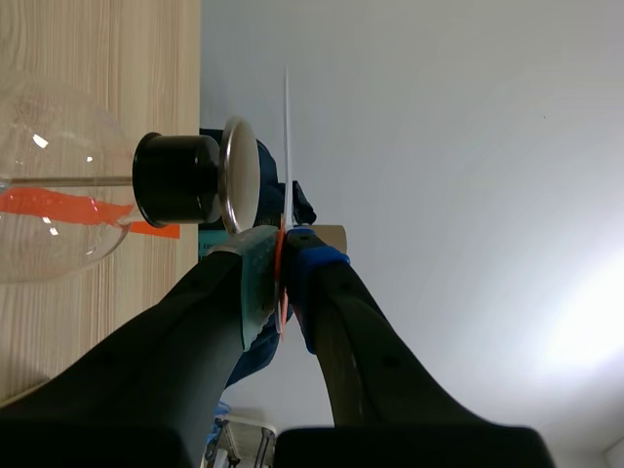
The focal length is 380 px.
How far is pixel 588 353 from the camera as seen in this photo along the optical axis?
1.55 m

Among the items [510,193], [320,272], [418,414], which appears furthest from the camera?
[510,193]

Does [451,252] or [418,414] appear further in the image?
[451,252]

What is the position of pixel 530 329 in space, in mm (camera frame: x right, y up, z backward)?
(826, -378, -1466)

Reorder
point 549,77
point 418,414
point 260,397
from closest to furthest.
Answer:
point 418,414
point 549,77
point 260,397

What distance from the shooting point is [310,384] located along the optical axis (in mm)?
1779

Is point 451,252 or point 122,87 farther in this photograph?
point 451,252

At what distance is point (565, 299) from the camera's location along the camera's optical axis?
4.434 ft

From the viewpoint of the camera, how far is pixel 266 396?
1.85 meters

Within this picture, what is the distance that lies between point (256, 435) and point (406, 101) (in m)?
1.85

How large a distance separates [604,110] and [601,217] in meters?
0.34

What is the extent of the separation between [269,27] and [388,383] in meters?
0.95

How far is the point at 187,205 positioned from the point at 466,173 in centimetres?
104.3

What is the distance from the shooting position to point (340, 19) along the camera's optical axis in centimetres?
85.7

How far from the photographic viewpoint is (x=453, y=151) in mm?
1032

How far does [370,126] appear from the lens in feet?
3.28

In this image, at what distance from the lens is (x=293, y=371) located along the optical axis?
1.71 meters

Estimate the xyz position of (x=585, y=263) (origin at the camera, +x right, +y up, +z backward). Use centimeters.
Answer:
(88.4, -10.6, -124.4)

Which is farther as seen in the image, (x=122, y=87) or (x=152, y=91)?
(x=152, y=91)

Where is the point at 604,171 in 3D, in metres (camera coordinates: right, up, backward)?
(0.799, 0.169, -1.046)

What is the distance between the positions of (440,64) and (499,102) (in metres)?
0.19

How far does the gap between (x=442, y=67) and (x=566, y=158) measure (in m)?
0.44

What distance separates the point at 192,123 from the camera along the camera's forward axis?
50.8 cm
